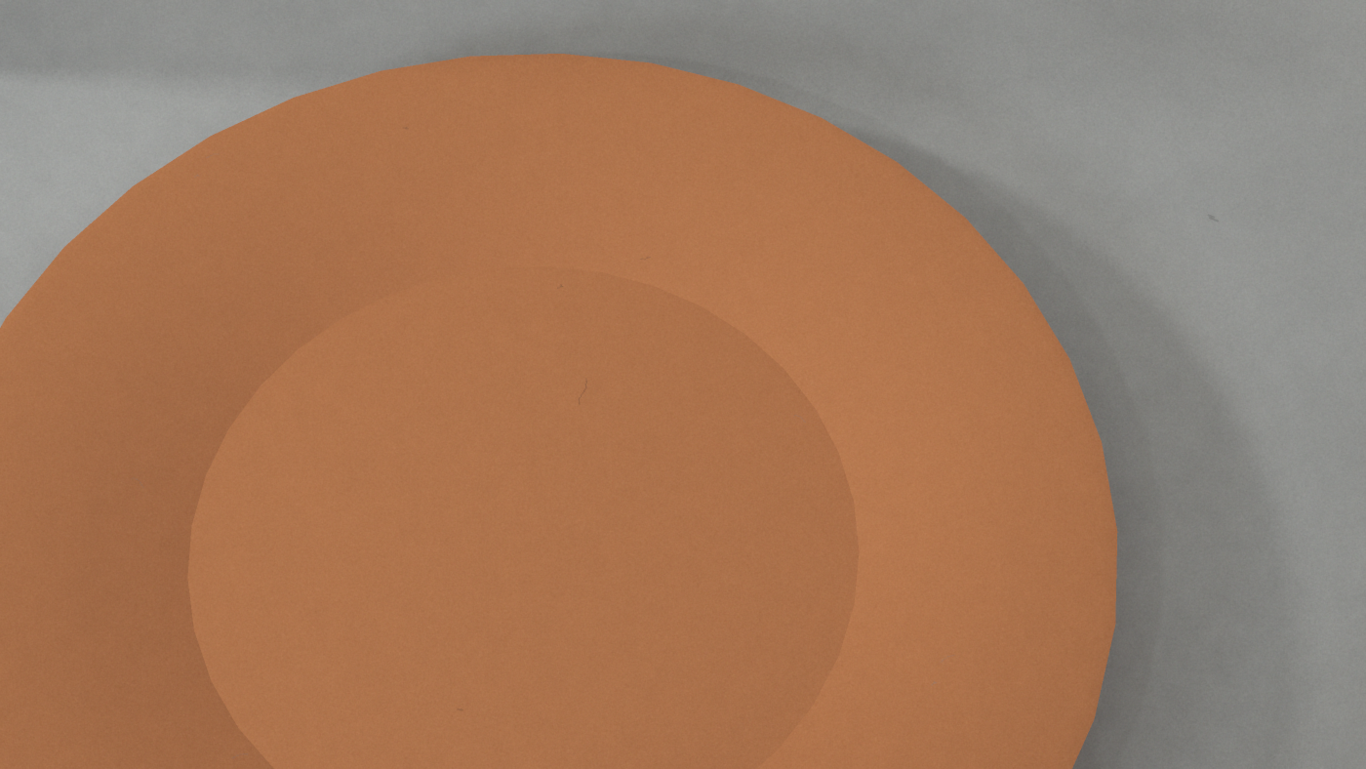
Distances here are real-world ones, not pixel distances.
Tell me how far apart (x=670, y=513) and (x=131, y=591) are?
0.114 m

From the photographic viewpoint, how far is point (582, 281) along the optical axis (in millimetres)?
502

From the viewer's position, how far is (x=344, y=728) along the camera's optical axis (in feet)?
1.451

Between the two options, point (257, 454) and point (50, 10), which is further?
point (50, 10)

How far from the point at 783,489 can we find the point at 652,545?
0.031 m

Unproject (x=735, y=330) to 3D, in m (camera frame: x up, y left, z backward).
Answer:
(0.012, -0.012, -0.495)

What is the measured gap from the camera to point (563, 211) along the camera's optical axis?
507 millimetres

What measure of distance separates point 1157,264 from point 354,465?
0.191 metres

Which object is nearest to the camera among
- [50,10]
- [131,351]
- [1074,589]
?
[1074,589]

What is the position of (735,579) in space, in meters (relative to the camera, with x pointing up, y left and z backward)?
(-0.041, -0.011, -0.461)

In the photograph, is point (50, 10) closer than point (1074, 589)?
No

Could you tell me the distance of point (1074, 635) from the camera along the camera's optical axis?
17.39 inches

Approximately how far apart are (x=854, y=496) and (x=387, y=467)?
101mm

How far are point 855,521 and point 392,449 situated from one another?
0.102 metres

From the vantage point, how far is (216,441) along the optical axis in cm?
47.7

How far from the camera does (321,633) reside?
45.3 cm

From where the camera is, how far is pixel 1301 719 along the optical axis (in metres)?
0.451

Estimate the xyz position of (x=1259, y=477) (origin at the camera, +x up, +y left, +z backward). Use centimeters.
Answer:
(-2.0, -12.6, -48.1)

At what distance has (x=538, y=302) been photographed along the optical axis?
498mm

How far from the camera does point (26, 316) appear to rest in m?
0.478

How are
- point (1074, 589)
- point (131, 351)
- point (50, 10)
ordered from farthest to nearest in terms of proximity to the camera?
point (50, 10), point (131, 351), point (1074, 589)

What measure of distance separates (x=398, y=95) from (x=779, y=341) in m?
0.108

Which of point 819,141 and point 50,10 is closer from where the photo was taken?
point 819,141
